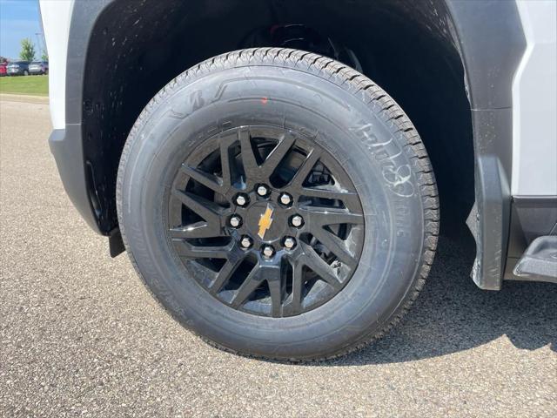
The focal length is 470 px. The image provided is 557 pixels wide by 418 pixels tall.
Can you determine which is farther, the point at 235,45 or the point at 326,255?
the point at 235,45

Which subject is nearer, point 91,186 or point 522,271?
point 522,271

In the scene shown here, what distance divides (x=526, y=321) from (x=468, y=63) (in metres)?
1.29

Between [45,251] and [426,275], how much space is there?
2367 millimetres

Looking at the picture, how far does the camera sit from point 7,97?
17.3 m

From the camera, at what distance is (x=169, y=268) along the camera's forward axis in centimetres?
190

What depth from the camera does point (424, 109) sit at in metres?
2.29

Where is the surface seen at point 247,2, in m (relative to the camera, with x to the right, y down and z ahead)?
(-0.14, -0.90, 2.07)

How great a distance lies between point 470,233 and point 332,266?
2.07 feet

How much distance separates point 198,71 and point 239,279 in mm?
844

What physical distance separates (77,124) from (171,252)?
617 millimetres

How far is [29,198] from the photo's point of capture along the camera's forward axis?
4055 mm

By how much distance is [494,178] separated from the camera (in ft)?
5.10

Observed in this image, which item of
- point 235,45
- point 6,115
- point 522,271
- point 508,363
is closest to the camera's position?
point 522,271

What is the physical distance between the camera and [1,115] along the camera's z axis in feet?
35.6

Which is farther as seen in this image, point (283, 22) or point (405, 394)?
point (283, 22)

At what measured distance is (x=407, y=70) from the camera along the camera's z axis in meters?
2.23

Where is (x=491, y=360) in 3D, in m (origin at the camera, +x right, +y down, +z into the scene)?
(0.85, 0.61, 1.90)

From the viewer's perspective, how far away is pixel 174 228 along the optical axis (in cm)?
186

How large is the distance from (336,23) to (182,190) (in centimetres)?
105

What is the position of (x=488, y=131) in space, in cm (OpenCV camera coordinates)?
(68, -25, 154)

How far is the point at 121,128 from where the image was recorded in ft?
7.18

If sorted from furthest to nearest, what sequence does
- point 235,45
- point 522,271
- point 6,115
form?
point 6,115 → point 235,45 → point 522,271
